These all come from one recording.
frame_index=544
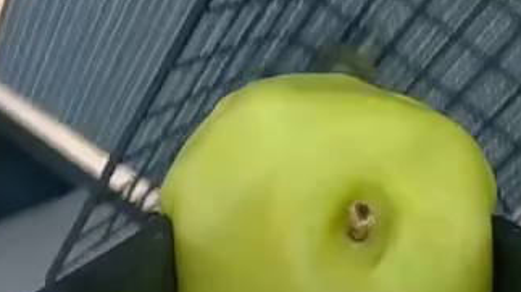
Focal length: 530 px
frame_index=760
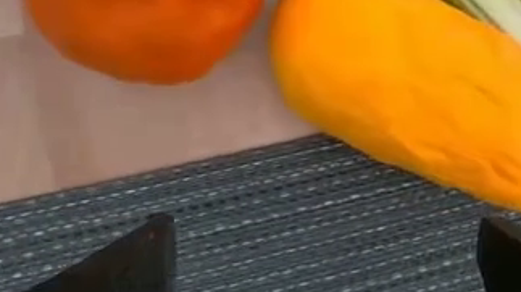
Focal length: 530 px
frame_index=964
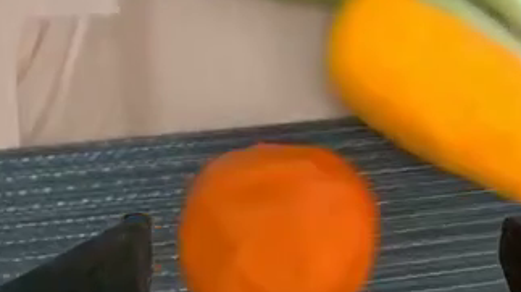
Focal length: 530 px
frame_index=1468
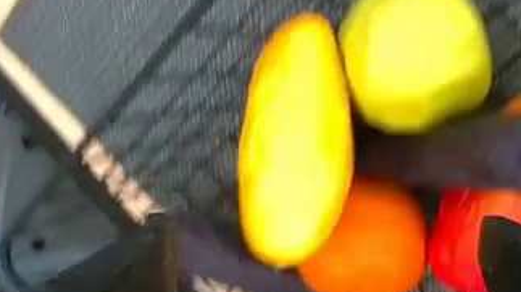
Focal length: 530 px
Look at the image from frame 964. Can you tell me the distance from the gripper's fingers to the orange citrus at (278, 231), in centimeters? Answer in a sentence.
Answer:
The orange citrus at (278, 231) is located 7.0 centimeters from the end effector's fingertips.
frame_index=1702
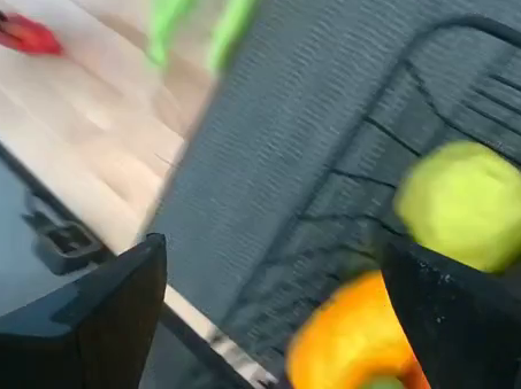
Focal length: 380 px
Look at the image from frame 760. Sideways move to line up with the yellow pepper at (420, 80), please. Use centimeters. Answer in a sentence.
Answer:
The sideways correction needed to align the end effector with the yellow pepper at (420, 80) is 3.0 centimeters to the right.
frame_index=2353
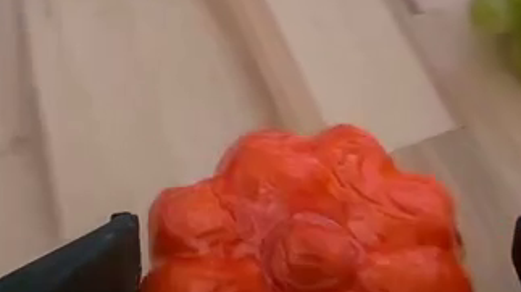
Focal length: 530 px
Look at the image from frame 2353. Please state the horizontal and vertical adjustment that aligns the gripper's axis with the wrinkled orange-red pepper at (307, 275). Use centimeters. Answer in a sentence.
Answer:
Pointing the fingers straight at the wrinkled orange-red pepper at (307, 275) calls for a shift of 0.6 centimeters to the left and 0.3 centimeters down.
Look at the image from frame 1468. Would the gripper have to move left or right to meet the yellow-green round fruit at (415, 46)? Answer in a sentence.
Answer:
To center on the yellow-green round fruit at (415, 46), the arm must translate right.
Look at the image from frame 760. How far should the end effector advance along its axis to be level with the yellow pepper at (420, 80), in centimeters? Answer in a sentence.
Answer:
The remaining forward travel before the fingers are even with the yellow pepper at (420, 80) is 5.9 centimeters.
